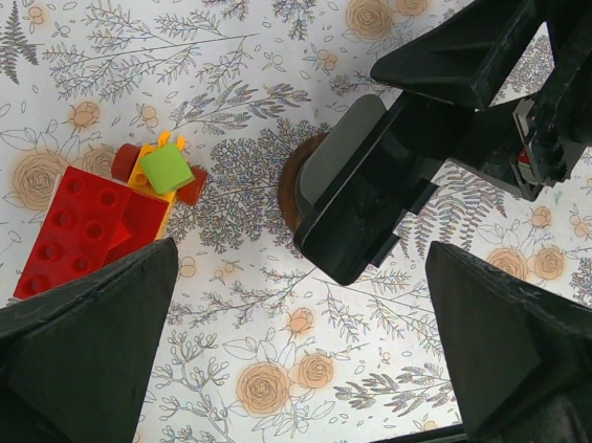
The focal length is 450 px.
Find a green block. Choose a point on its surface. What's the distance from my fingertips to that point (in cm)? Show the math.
Where the fingertips would meet: at (300, 253), depth ≈ 14.9 cm
Green block: at (165, 165), depth ≈ 27.9 cm
Ahead = object depth - fingertip depth = 27.9 - 14.9 = 13.0 cm
Right of the fingertips ≈ -8.6 cm
Down from the fingertips ≈ -3.8 cm
Total distance = sqrt(ahead^2 + right^2 + down^2) = sqrt(13.0^2 + (-8.6)^2 + (-3.8)^2) = 16.0 cm
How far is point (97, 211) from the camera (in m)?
0.21
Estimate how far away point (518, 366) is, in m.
0.09
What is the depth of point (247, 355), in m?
0.33
